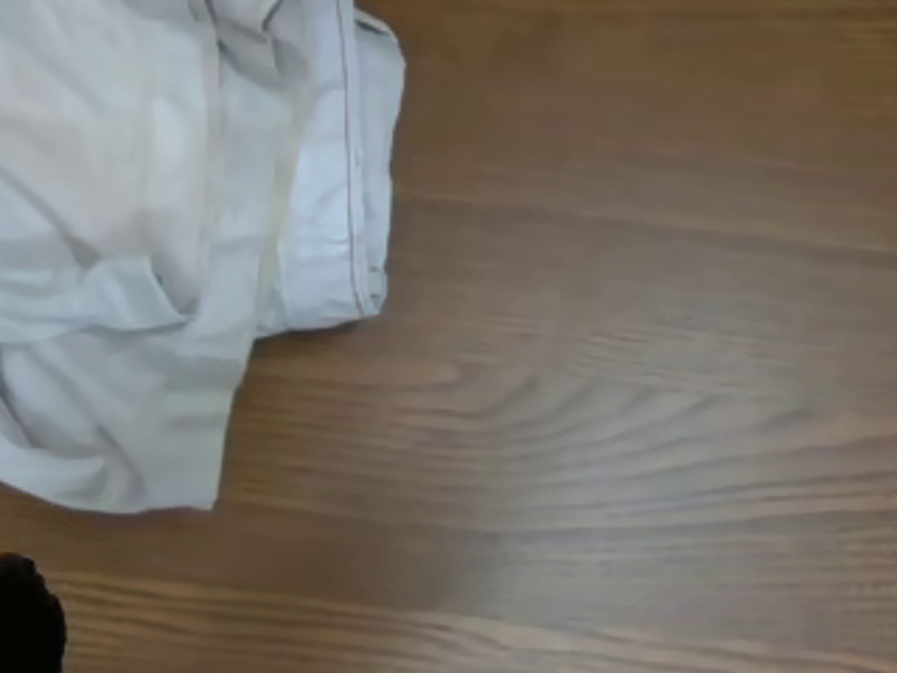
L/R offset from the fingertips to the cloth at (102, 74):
Left by 0.169 meters.
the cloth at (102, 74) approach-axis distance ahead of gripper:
0.330 meters.
